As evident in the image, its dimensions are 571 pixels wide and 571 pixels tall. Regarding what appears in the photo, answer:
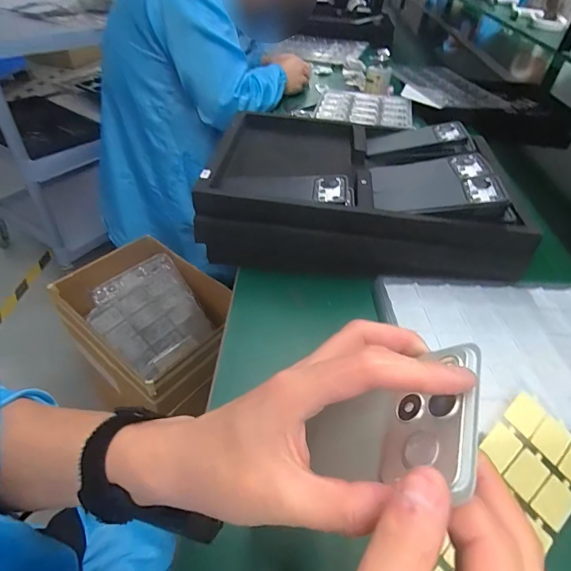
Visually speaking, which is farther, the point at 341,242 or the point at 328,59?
the point at 328,59

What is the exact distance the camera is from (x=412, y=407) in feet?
0.59

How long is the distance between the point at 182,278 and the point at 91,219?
689mm

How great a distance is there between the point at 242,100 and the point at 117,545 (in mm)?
817

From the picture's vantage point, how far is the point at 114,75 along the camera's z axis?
3.168 ft

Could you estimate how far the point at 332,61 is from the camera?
1328mm

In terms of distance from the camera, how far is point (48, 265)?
5.351 ft

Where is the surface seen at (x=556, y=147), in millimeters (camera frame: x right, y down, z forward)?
(737, -376, 1048)

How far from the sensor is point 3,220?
161.5cm

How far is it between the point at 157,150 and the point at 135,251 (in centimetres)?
26.8

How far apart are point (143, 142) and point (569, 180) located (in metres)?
1.14

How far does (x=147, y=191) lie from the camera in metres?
1.09

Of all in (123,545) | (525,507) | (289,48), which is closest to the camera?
(525,507)

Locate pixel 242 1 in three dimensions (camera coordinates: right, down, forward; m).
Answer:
(-0.140, -0.925, 1.250)

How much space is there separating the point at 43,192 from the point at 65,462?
1.51 m

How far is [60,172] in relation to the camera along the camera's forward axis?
4.398 feet

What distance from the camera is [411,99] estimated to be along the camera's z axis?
0.97 meters

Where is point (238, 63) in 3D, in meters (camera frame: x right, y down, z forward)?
(-0.101, -0.479, 0.832)

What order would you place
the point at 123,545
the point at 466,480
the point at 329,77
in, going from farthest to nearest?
the point at 329,77, the point at 123,545, the point at 466,480

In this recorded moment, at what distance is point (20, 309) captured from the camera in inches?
56.65

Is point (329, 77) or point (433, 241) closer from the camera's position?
point (433, 241)

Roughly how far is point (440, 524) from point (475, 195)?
1.403ft
